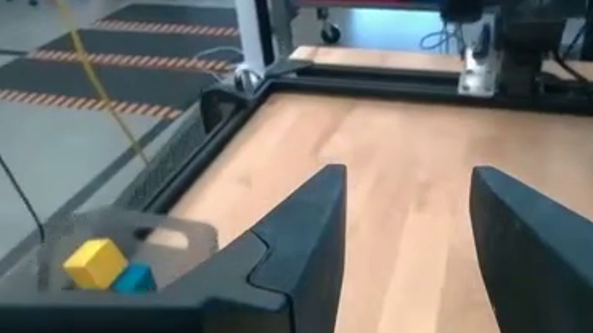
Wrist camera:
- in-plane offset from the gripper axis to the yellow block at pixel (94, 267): Left: 23.1 cm; down: 21.4 cm
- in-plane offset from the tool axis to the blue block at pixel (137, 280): Left: 20.2 cm; down: 23.6 cm
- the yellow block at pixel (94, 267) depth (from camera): 42.6 cm
